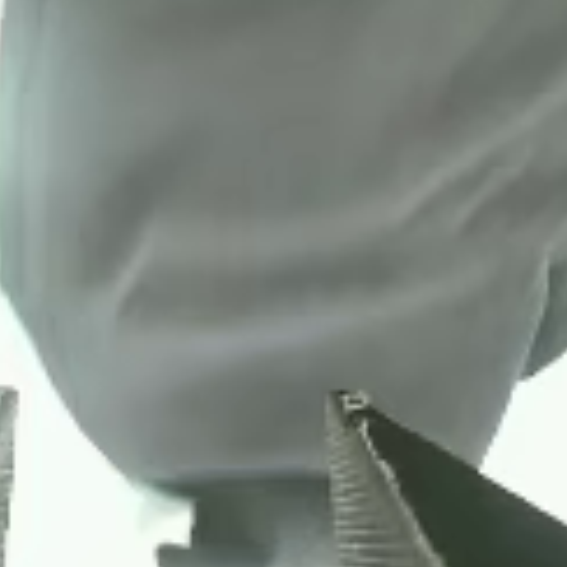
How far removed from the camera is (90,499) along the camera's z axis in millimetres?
331

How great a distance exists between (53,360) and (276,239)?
0.064 metres

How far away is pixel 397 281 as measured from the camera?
0.333 meters

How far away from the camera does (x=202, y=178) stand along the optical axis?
256 millimetres

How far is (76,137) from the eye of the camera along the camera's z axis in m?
0.227

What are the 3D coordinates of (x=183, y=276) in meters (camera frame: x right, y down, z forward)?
(-0.025, -0.002, 0.276)

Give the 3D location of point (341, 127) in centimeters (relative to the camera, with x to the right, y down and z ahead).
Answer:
(1.4, -3.7, 26.9)

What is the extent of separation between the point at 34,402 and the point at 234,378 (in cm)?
6.1

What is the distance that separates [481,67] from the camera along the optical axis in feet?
0.923

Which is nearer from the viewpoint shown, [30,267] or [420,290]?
[30,267]

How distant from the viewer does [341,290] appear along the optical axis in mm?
319

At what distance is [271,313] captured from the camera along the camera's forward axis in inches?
12.12

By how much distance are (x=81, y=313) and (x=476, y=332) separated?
160 mm

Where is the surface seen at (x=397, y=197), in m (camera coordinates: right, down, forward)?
(0.030, -0.023, 0.300)

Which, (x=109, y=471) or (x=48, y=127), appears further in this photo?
(x=109, y=471)

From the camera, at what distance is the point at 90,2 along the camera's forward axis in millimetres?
204

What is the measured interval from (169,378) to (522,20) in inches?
5.10

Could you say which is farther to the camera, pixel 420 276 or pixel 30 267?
pixel 420 276

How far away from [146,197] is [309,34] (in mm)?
51

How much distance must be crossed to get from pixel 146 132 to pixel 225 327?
79mm

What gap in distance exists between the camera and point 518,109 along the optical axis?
0.304 meters
